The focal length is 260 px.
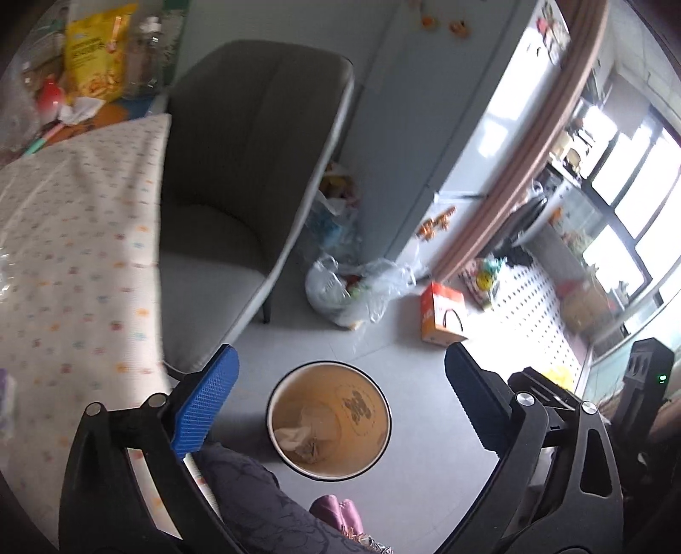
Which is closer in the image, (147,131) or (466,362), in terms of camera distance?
(466,362)

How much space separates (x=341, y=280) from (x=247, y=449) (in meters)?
0.726

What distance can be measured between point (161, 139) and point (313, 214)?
706 millimetres

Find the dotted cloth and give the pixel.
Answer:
(77, 255)

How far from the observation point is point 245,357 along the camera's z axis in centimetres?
84.5

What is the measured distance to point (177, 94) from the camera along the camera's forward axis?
1.434 ft

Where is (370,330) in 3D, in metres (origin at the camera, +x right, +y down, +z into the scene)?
(0.130, 0.245, 1.085)

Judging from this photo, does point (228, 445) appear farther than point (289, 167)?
Yes

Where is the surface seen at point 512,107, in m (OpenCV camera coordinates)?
(0.557, -0.534, 0.582)

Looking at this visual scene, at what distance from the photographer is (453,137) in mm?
662

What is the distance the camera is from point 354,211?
1.045 meters

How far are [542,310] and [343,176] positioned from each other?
6.151 feet

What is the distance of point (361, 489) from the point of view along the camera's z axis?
0.652 m

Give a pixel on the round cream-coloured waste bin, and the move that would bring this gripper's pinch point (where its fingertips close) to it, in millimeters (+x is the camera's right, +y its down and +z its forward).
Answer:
[328, 421], offset (-32, 365, 496)

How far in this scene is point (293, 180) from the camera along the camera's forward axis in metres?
0.481

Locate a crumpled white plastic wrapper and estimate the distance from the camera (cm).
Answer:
(294, 435), 56.9 cm

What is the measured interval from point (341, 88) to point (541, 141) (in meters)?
0.885

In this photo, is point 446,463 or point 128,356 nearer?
point 128,356

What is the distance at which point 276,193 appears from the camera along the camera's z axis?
529mm

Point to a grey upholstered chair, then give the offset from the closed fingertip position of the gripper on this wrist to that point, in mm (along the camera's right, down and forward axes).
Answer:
(238,169), offset (-251, -289, 445)

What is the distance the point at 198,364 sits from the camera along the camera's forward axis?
397mm
